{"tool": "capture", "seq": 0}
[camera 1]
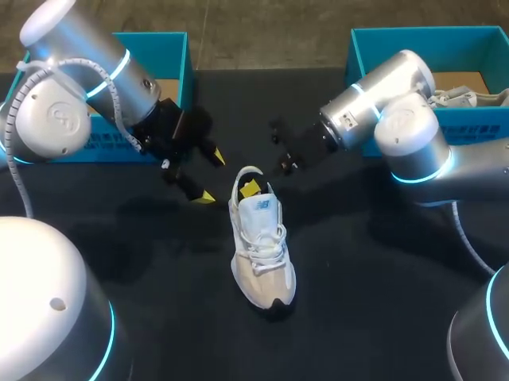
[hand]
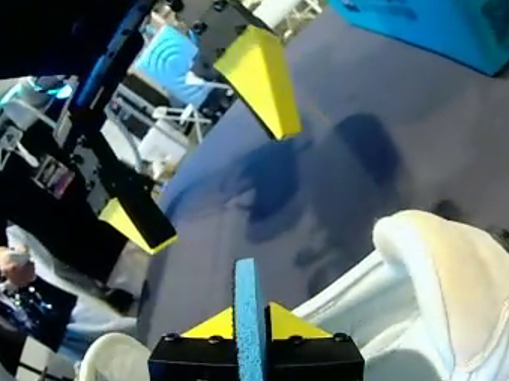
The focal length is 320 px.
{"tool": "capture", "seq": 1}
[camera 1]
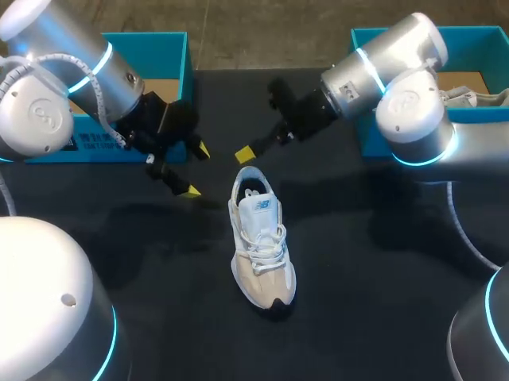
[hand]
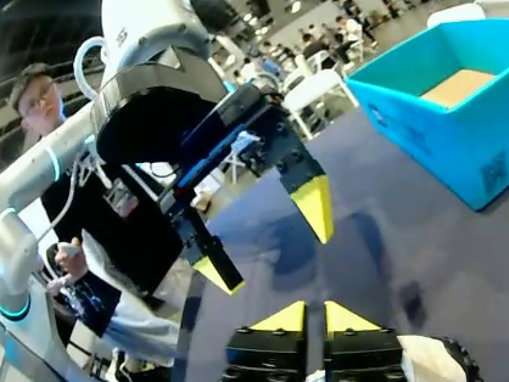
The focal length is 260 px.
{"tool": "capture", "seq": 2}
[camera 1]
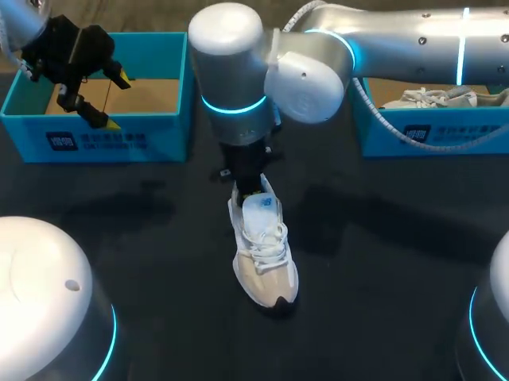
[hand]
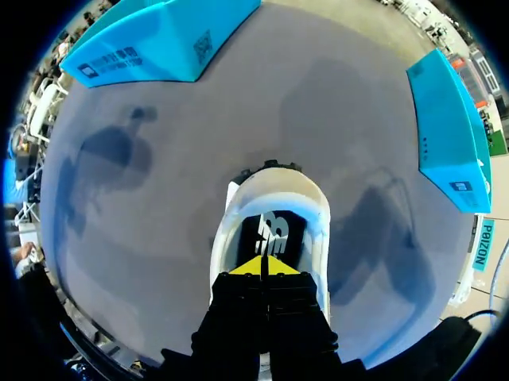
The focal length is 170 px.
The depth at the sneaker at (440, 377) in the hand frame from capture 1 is 0.082 meters.
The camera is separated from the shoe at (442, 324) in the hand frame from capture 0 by 0.064 meters.
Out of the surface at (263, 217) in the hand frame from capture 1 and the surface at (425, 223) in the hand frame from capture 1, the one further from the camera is the surface at (263, 217) in the hand frame from capture 1.
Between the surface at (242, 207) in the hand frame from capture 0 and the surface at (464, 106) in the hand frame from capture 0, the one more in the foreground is the surface at (464, 106) in the hand frame from capture 0.
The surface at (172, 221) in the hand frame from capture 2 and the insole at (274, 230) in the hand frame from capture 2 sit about 0.129 meters from each other.
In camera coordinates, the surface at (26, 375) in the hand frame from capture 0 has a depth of 1.720 meters.
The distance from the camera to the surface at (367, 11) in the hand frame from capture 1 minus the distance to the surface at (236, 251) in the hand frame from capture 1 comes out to 4.232 meters.
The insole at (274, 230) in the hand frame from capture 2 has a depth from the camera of 0.147 meters.
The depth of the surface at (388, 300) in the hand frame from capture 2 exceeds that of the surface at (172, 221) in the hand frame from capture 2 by 0.028 meters.
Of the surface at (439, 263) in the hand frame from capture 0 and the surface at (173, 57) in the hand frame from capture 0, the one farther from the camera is the surface at (173, 57) in the hand frame from capture 0.
